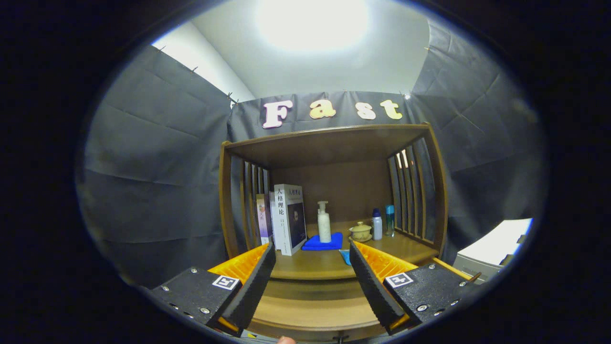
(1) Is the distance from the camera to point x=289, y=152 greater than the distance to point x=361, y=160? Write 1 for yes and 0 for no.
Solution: 0
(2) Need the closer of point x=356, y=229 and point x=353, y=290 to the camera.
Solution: Point x=353, y=290
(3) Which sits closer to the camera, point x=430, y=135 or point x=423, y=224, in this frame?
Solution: Point x=430, y=135
